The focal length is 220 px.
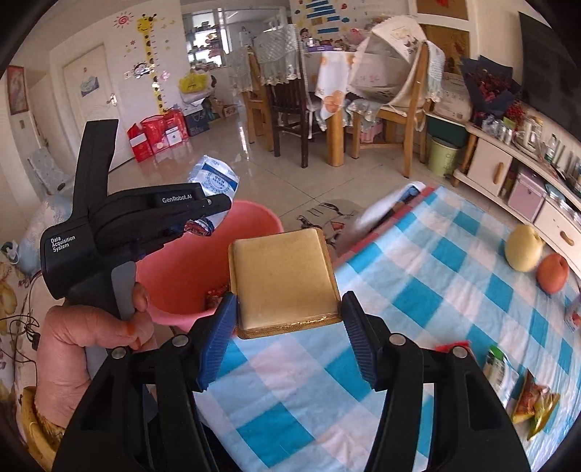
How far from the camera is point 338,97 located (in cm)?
108.6

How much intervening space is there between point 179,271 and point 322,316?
317mm

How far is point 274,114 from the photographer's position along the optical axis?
4.584 feet

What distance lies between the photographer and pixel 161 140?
7.411ft

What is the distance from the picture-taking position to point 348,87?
1.075 metres

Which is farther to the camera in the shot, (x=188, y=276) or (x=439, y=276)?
(x=188, y=276)

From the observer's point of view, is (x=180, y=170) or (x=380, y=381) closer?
(x=380, y=381)

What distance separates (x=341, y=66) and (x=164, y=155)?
2166mm

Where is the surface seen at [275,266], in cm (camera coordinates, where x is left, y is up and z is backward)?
(1.0, -1.5, -12.8)

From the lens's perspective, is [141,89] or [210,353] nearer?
[210,353]

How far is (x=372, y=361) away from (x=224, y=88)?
146.60 inches

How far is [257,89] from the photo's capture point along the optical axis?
1303mm

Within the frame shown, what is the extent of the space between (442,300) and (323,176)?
120.9 centimetres

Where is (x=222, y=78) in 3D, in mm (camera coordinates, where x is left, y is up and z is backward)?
(1046, 2436, -2613)

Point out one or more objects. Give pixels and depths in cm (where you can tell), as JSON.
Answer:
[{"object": "apple", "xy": [551, 272]}, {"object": "flat golden-brown box", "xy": [283, 279], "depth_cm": 12.4}, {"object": "bin", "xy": [254, 218], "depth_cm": 33.8}, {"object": "pear", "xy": [522, 249]}, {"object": "TV cabinet", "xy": [505, 165]}, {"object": "blue-and-white checked table", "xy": [417, 290], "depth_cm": 25.2}]

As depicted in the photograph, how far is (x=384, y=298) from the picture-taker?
252mm

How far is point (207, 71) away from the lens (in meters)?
2.283

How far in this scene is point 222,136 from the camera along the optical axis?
2.302 m
